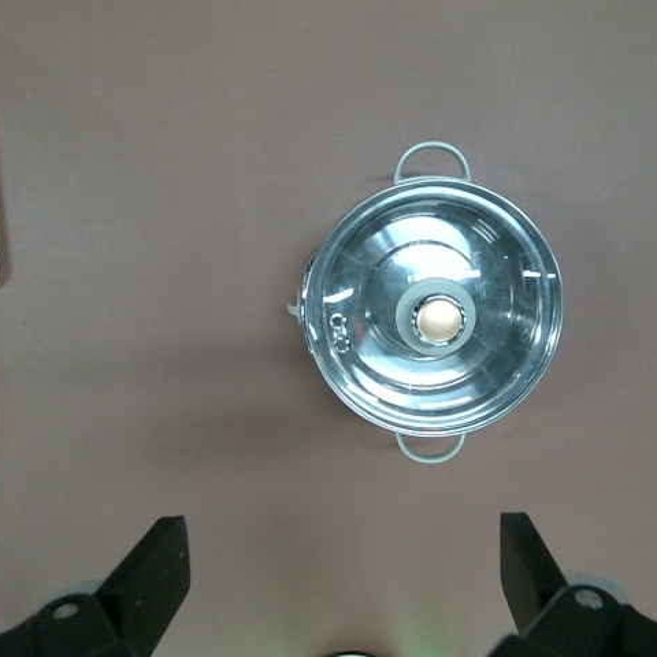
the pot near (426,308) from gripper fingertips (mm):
298
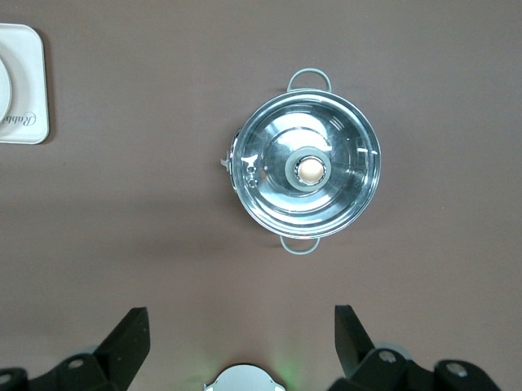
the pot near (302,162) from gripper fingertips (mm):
327
